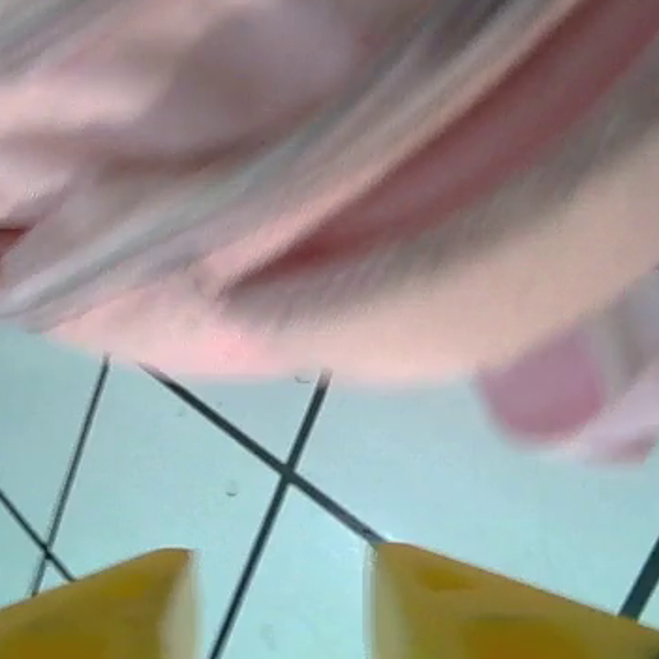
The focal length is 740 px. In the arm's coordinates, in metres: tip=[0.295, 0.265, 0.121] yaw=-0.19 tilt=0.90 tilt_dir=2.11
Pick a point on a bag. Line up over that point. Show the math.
Bag: pixel (374, 117)
Spot straight below the gripper: (578, 509)
Offset right in the image ≈ 0.002 m
Offset up in the image ≈ 0.071 m
Image right, in the arm's axes = (cos(yaw), sin(yaw)) = (cos(-0.19), sin(-0.19)) = (0.982, -0.189)
Image up, in the arm's axes = (-sin(yaw), cos(yaw)) = (0.189, 0.982)
Move = offset right × image right + offset up × image up = 0.002 × (0.982, -0.189) + 0.071 × (0.189, 0.982) = (0.015, 0.069) m
Target = tip + move = (0.295, 0.265) + (0.015, 0.069) = (0.310, 0.334) m
Length of the move = √(0.015² + 0.069²) = 0.071 m
Already lined up (within 0.02 m)? 0.071 ≥ 0.02, so no
